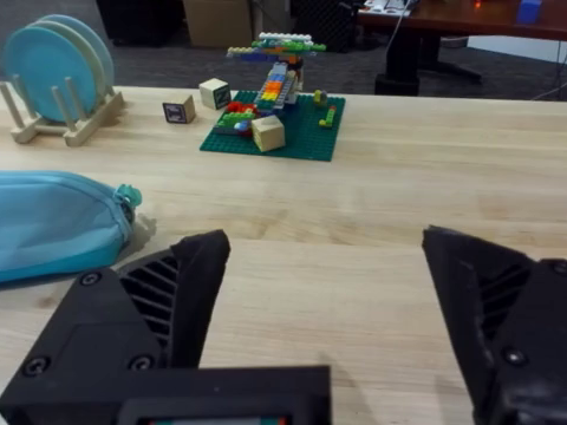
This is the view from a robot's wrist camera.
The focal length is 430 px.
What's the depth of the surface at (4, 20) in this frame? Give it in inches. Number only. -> 151.3
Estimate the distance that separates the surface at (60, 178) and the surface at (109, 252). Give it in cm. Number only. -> 7.4
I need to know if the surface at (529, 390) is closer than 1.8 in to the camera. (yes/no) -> no
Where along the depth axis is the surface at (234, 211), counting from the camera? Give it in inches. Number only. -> 17.4
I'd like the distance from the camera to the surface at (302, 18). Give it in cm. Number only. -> 299.5
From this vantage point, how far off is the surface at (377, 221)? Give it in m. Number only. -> 0.419
